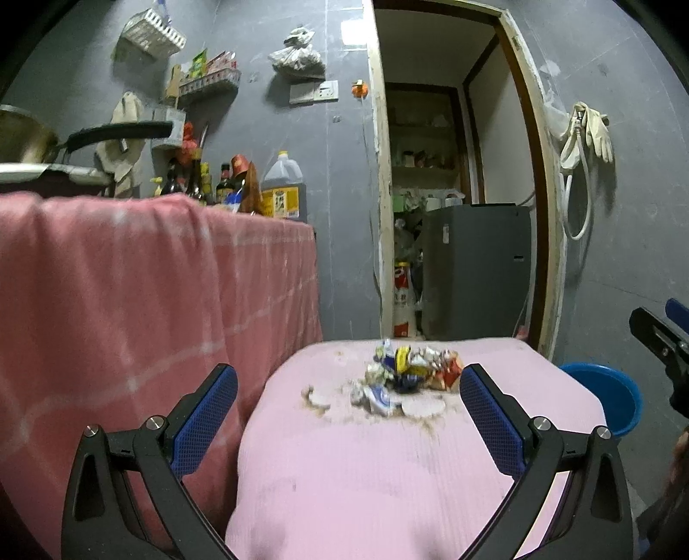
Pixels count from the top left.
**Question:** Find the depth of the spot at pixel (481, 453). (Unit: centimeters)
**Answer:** I'd say 19.2 centimeters.

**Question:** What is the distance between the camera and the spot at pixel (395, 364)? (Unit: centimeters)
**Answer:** Estimated at 35.3 centimeters.

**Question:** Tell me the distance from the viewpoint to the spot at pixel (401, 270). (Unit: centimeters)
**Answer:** Close to 181.6 centimeters.

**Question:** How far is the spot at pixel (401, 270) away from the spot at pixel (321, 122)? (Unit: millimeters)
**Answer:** That's roughly 1230 millimeters.

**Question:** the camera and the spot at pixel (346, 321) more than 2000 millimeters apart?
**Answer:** No

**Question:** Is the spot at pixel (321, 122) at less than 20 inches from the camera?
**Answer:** No

